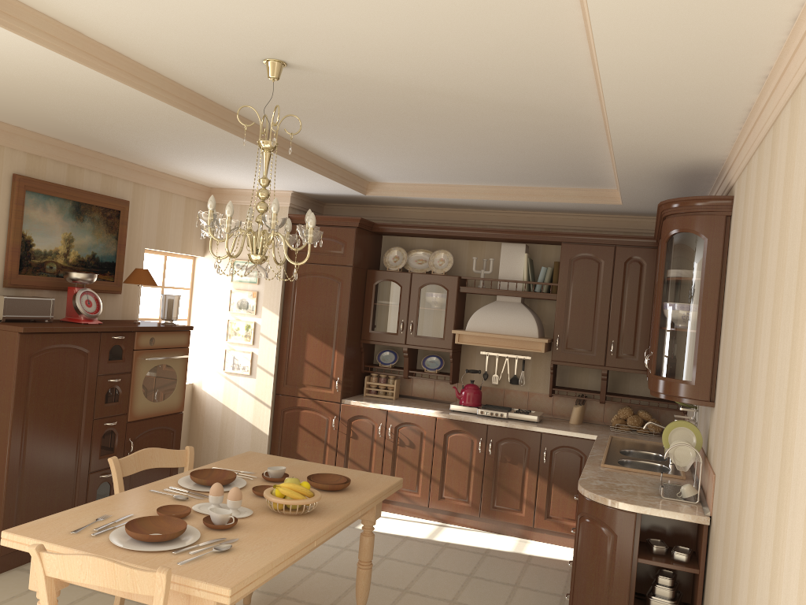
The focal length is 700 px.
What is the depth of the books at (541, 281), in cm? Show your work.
Edge pixels: (544, 266), (537, 292)
Actual size ≈ 21.5 cm
Size in the image = √((544 - 537)² + (292 - 266)²) = 27 px
Distance = focal length · actual size / size in the image = 700 · 21.5 / 27 = 557.4 cm
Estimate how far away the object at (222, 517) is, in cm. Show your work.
Edge pixels: (209, 515), (232, 515)
Actual size ≈ 8.6 cm
Size in the image = 232 - 209 = 23 px
Distance = focal length · actual size / size in the image = 700 · 8.6 / 23 = 261.7 cm
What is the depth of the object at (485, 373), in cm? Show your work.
Edge pixels: (487, 352), (485, 380)
Actual size ≈ 23.0 cm
Size in the image = √((487 - 485)² + (380 - 352)²) = 28 px
Distance = focal length · actual size / size in the image = 700 · 23.0 / 28 = 575.0 cm
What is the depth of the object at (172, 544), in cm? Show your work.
Edge pixels: (109, 538), (200, 537)
Actual size ≈ 31.4 cm
Size in the image = √((200 - 109)² + (538 - 537)²) = 91 px
Distance = focal length · actual size / size in the image = 700 · 31.4 / 91 = 241.5 cm
